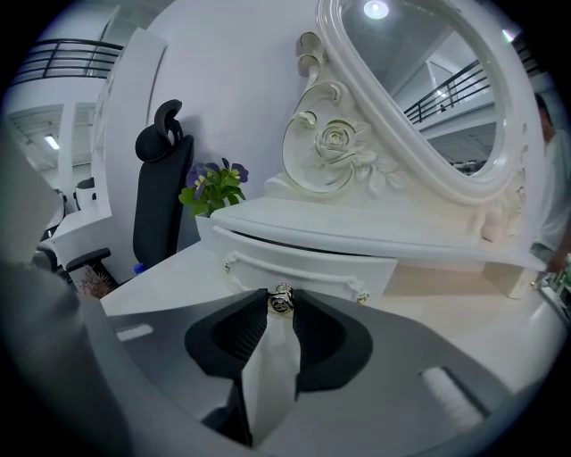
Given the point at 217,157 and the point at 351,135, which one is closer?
the point at 351,135

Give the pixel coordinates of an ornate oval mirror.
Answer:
[428, 99]

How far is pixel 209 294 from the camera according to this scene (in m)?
0.14

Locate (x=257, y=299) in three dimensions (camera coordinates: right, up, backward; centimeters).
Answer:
(-2.0, -5.3, -8.9)

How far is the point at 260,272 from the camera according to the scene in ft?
0.37

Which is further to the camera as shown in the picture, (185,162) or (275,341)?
(185,162)

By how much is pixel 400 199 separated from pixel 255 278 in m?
0.23

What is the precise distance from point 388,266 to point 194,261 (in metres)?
0.26

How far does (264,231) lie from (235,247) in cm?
3.4

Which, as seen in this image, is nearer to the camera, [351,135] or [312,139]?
[351,135]

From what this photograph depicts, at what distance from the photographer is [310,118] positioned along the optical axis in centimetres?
17.5

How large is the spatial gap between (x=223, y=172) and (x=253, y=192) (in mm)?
141

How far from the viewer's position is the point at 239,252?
0.12m

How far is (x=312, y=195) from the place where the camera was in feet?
0.69

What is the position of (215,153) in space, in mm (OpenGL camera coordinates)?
(-205, 213, -345)

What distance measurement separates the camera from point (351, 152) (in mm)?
166

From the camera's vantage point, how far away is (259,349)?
92 millimetres

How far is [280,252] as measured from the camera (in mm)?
102
